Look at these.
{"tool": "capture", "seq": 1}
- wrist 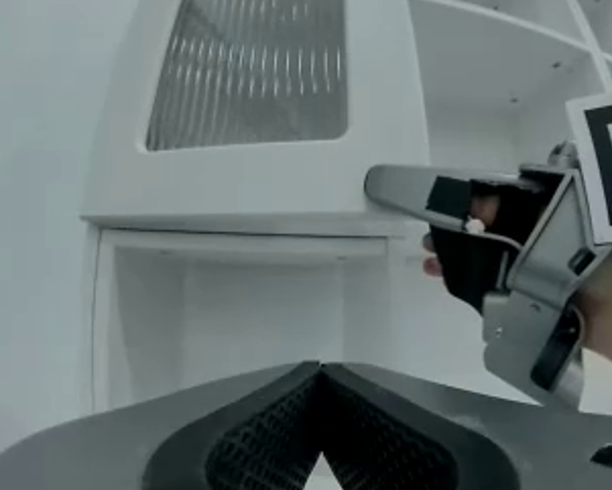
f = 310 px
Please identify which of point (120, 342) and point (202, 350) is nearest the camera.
Point (120, 342)

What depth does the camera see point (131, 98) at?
Approx. 25 centimetres

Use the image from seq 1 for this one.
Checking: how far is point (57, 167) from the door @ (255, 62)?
Approx. 49 centimetres

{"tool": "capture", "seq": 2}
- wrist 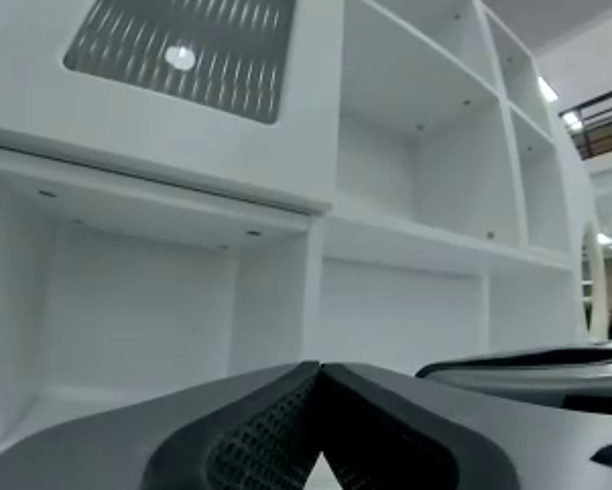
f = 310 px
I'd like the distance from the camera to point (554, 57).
Approx. 311 centimetres

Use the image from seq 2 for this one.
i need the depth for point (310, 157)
Approx. 25 centimetres

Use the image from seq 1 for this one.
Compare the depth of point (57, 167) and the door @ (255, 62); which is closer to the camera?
The door @ (255, 62)

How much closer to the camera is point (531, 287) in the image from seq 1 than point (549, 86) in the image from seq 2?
341 centimetres

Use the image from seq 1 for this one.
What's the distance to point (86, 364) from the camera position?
Approx. 24 centimetres

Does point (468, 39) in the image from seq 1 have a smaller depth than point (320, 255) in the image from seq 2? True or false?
False

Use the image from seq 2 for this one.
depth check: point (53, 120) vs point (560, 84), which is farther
Point (560, 84)

